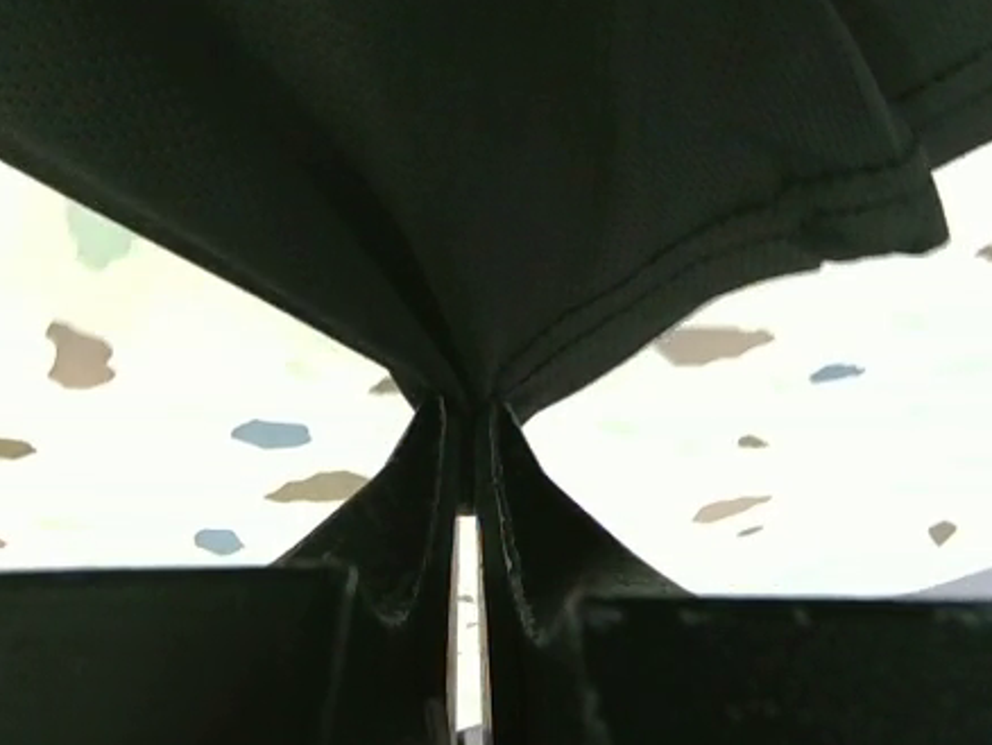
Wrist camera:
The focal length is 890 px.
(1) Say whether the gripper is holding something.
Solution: Yes, dark fabric
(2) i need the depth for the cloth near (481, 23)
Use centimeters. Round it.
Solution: 11 centimeters
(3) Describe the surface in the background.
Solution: A white surface with coloured speckles
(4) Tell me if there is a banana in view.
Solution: No, there isn't
